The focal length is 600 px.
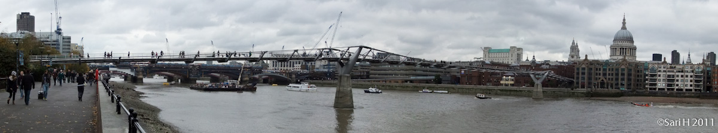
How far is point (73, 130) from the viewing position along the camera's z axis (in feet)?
54.2

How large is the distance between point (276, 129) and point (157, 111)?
1309cm

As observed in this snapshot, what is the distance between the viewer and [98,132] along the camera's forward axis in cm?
1633

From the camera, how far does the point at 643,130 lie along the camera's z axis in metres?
43.4

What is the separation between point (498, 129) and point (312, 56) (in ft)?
92.2

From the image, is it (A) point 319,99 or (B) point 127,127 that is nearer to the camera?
(B) point 127,127

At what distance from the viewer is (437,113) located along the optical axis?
54.5m

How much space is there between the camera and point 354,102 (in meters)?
71.8

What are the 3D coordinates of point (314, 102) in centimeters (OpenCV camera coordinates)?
(-512, 409, 6938)

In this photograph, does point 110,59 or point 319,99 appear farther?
point 319,99

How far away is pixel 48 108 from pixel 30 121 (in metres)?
4.60

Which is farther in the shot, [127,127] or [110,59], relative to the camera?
[110,59]

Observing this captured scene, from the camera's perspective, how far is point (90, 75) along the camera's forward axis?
49.7m

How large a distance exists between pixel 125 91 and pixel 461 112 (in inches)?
1586

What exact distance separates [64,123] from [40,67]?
155 ft

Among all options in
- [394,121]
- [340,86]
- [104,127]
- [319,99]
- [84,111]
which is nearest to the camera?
[104,127]

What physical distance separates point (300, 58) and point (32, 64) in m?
28.2

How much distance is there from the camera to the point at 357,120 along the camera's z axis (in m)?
45.2

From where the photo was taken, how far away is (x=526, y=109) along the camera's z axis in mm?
64625

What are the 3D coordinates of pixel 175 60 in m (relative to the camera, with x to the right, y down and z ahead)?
(-18.96, -0.65, 62.25)

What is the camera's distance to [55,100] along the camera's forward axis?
26.7 meters

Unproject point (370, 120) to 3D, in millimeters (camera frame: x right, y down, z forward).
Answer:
(831, 4063, 45312)

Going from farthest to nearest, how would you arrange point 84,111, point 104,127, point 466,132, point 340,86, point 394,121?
1. point 340,86
2. point 394,121
3. point 466,132
4. point 84,111
5. point 104,127
